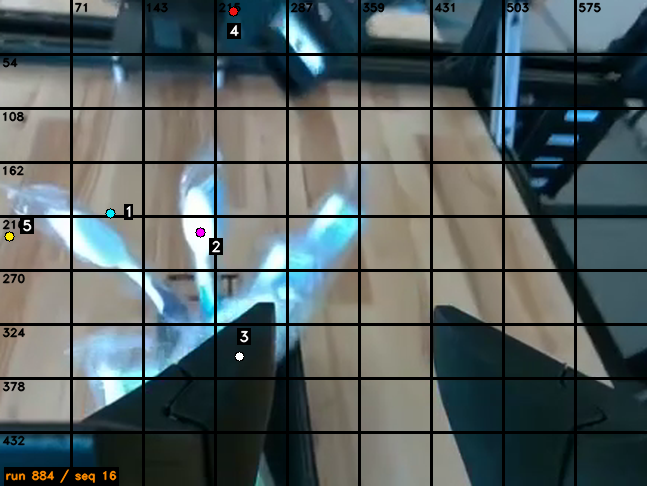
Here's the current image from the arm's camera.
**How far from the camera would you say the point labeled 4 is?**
22.4 cm

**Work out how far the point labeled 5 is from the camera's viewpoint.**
37.7 cm

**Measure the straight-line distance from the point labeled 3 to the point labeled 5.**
38.4 cm

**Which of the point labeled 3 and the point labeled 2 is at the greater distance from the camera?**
the point labeled 2

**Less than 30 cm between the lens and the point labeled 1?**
no

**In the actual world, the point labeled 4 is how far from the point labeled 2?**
11.0 cm

